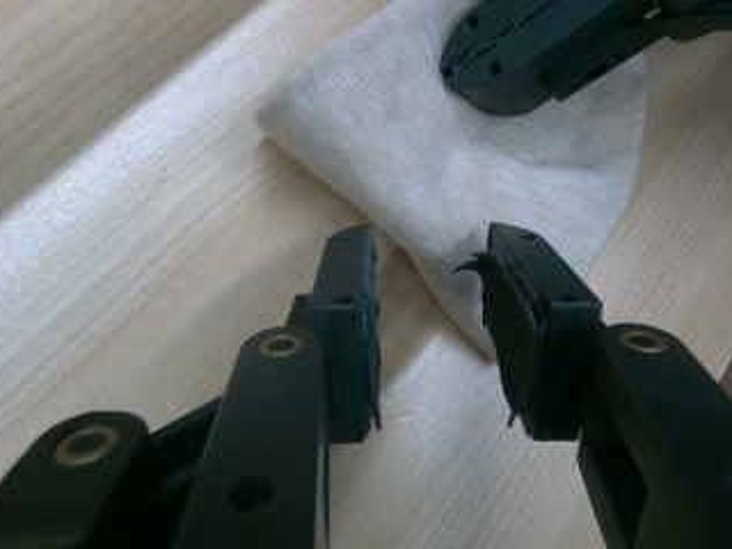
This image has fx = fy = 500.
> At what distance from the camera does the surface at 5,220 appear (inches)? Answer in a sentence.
Measured from the camera, the surface at 5,220 is 4.2 inches away.
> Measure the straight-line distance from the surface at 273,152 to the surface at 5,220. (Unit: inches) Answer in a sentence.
A string stretched from the surface at 273,152 to the surface at 5,220 would measure 2.3 inches.
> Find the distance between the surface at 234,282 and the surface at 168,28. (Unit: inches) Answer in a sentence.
The 3D distance between the surface at 234,282 and the surface at 168,28 comes to 2.5 inches.
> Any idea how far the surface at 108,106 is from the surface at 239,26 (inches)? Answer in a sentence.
The actual distance between the surface at 108,106 and the surface at 239,26 is close to 1.5 inches.
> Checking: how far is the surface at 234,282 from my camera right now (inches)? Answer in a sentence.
From the lens, the surface at 234,282 is about 4.6 inches away.
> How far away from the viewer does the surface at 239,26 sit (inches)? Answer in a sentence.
The distance between the camera and the surface at 239,26 comes out to 4.9 inches.
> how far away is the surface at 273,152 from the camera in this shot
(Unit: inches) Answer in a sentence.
From the viewpoint of this photo, the surface at 273,152 is 4.8 inches away.
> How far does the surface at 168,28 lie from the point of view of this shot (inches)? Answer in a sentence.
The scene depth at the surface at 168,28 is 4.8 inches.
